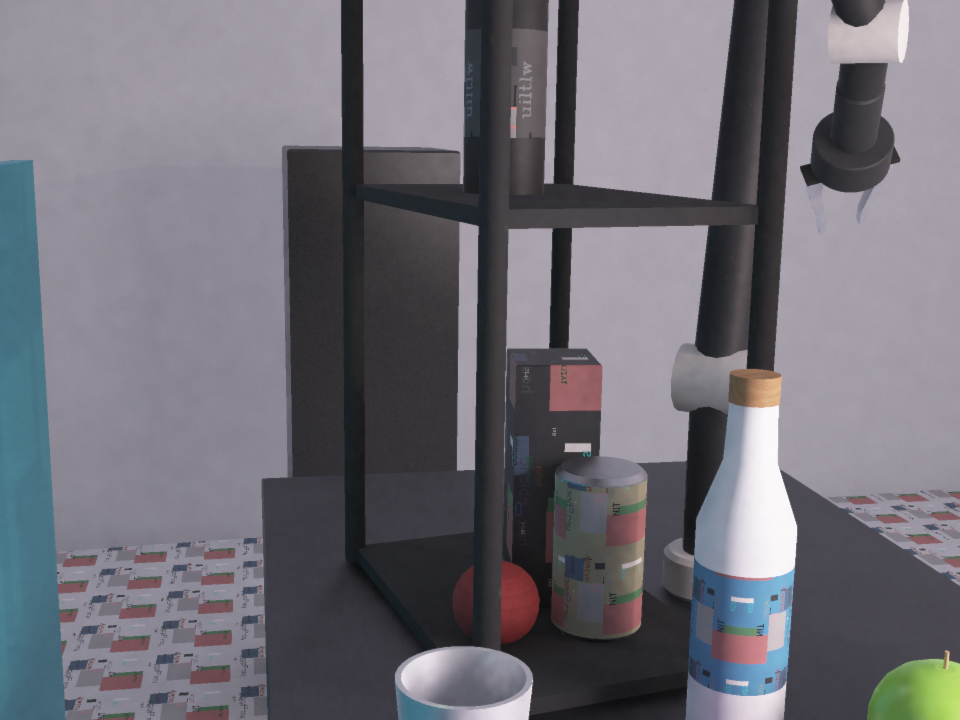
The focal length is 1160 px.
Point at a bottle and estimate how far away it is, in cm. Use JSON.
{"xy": [743, 567], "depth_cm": 68.2}
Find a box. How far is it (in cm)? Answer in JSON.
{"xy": [542, 444], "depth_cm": 86.7}
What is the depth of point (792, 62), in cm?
72.3
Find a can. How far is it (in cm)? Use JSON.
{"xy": [598, 548], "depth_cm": 81.5}
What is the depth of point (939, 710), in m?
0.634
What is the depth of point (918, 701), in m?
0.642
